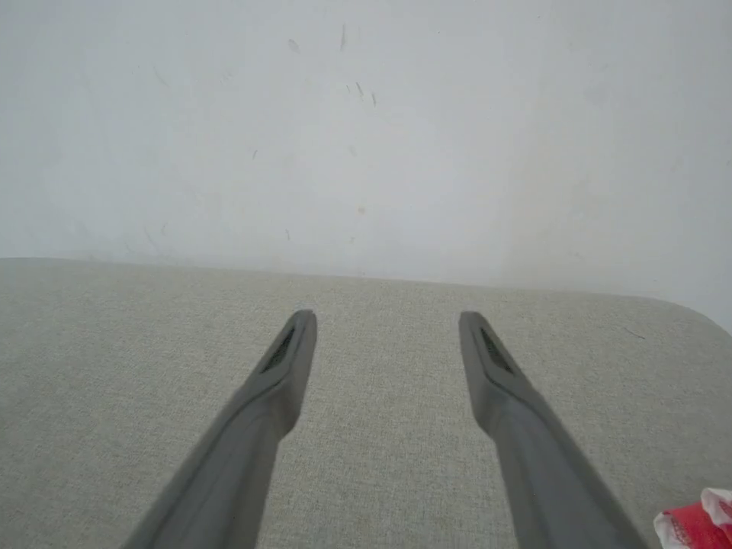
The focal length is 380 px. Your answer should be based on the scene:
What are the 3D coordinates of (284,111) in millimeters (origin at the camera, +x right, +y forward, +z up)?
(-111, 518, 221)

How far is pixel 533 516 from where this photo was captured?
0.06 metres

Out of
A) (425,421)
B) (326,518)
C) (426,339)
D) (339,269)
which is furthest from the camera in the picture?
(339,269)

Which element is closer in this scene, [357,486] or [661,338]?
[357,486]

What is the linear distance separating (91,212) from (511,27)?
72.5 centimetres

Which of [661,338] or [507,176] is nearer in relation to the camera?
[661,338]

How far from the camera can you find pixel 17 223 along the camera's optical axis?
28.97 inches

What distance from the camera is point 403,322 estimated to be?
0.38 metres

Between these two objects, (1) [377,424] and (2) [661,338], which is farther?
(2) [661,338]

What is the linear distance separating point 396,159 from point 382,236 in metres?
0.12

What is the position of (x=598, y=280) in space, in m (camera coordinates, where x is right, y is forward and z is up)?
(0.354, 0.549, -0.009)

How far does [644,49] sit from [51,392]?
0.67 meters

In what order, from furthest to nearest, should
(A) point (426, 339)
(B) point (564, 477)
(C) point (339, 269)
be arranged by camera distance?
(C) point (339, 269) > (A) point (426, 339) > (B) point (564, 477)

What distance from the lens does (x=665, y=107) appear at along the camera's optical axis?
417 mm

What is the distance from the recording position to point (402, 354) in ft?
1.11

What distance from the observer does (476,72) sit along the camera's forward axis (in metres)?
0.44

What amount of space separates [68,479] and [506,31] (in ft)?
1.86

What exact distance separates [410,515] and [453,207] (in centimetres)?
41.0

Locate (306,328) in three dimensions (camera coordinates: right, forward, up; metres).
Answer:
(-0.015, 0.100, -0.014)

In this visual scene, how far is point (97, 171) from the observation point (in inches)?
25.12

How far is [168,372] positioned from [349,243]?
1.109 feet

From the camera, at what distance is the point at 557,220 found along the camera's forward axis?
516 millimetres

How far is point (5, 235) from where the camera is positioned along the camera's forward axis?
2.494ft
